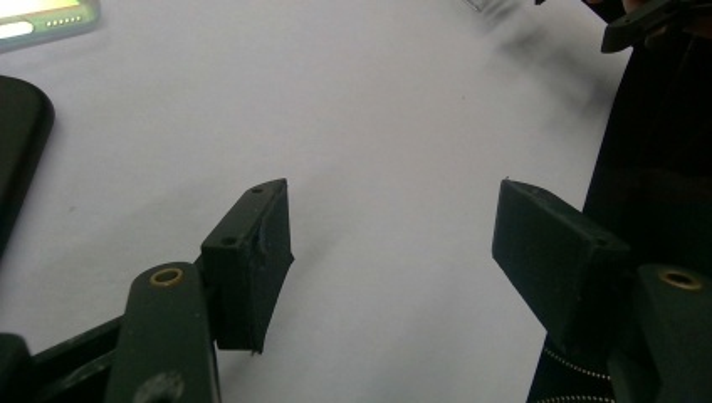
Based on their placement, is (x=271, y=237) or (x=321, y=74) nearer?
(x=271, y=237)

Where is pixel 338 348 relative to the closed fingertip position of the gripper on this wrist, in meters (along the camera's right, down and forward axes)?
(-0.017, 0.055, 0.029)

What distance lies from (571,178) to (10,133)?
1.009ft

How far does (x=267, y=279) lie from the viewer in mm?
83

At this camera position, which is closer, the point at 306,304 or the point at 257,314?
the point at 257,314

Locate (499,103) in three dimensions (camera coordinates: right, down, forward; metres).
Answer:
(0.107, -0.074, 0.272)

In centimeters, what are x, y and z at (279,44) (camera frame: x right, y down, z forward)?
(-4.3, -8.9, 20.5)

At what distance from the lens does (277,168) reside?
0.166 meters

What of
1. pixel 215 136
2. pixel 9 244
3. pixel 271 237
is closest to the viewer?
pixel 271 237

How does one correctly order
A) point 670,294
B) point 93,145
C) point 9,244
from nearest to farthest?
1. point 670,294
2. point 9,244
3. point 93,145

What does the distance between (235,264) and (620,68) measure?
0.492 meters

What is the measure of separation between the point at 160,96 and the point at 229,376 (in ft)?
0.392

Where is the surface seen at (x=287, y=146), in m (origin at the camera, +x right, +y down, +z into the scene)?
(-0.033, -0.026, 0.174)

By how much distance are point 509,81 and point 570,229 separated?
0.835ft

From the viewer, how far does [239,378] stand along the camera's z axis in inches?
4.81

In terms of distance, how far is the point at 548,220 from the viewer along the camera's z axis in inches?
3.25

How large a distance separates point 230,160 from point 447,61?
0.186m

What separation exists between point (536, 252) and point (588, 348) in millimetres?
22

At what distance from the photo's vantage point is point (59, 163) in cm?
13.0

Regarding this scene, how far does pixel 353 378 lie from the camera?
13.7cm

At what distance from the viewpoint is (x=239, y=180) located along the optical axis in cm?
15.6

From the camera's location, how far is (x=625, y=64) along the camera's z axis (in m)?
0.419

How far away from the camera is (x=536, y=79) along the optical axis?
12.40 inches

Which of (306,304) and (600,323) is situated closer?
(600,323)

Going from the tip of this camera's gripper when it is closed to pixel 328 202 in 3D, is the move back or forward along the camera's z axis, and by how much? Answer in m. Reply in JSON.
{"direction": "forward", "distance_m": 0.058}

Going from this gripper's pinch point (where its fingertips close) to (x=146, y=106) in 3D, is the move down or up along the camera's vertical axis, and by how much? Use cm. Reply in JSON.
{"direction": "up", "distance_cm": 4.3}

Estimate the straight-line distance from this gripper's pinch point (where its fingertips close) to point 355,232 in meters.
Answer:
0.058
